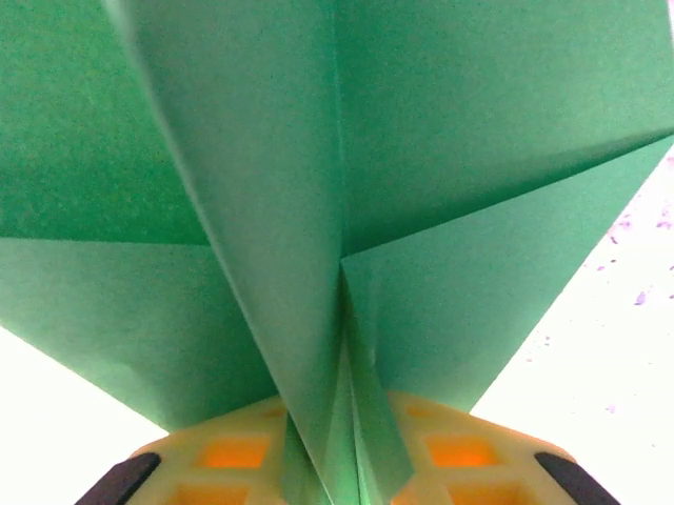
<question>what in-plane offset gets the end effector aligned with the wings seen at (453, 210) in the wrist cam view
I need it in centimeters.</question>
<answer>right by 2.0cm and up by 4.6cm</answer>
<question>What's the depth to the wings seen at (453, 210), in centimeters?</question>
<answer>7.7cm</answer>
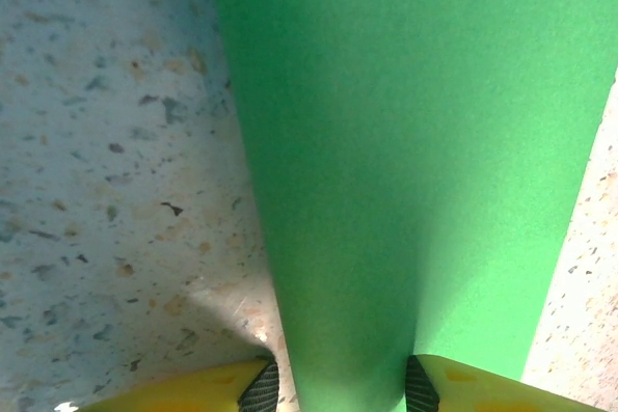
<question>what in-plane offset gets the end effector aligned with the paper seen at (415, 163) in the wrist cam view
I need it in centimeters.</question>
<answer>right by 1.5cm and up by 4.7cm</answer>
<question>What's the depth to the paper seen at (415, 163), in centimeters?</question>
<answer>8.0cm</answer>
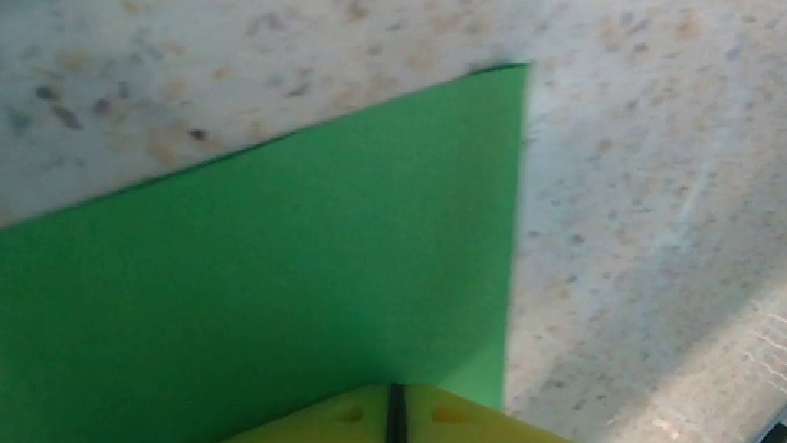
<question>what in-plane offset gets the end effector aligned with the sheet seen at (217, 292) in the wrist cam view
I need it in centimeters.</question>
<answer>left by 2.0cm and up by 3.6cm</answer>
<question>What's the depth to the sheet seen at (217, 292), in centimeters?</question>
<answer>6.3cm</answer>
